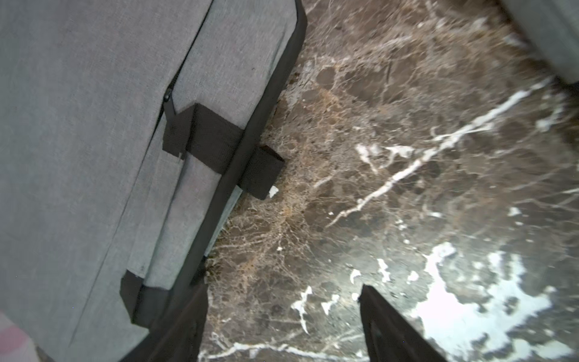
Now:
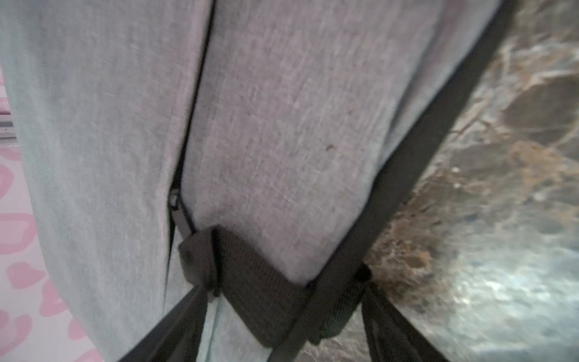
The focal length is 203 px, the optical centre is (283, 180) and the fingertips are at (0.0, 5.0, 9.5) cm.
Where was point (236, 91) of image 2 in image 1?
[214, 44]
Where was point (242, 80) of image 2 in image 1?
[218, 40]
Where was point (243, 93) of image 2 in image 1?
[218, 45]
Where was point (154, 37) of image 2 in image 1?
[172, 13]
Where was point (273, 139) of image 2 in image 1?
[230, 64]
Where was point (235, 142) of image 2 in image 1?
[211, 66]
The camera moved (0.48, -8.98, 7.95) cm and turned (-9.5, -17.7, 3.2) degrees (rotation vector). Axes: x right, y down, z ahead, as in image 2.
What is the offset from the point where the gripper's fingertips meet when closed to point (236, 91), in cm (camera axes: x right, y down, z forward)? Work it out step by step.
Same point in image 1: (214, 44)
Lens distortion: small, but non-square pixels can throw off triangulation
Estimated depth ≈ 8.2 cm
Right of the camera ≈ -1.9 cm
Down from the camera ≈ -3.3 cm
From the fingertips = (right, down, depth) - fingertips = (-1.9, -3.3, 8.2) - (0.0, 5.0, 9.5) = (-1.9, -8.3, -1.3) cm
Is that point where the fingertips would close? no
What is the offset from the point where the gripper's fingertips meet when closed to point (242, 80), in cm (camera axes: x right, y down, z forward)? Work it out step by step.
Same point in image 1: (218, 40)
Lens distortion: small, but non-square pixels can throw off triangulation
Estimated depth ≈ 7.9 cm
Right of the camera ≈ -1.6 cm
Down from the camera ≈ -3.6 cm
From the fingertips = (right, down, depth) - fingertips = (-1.6, -3.6, 7.9) - (0.0, 5.0, 9.5) = (-1.6, -8.6, -1.6) cm
Is that point where the fingertips would close? no
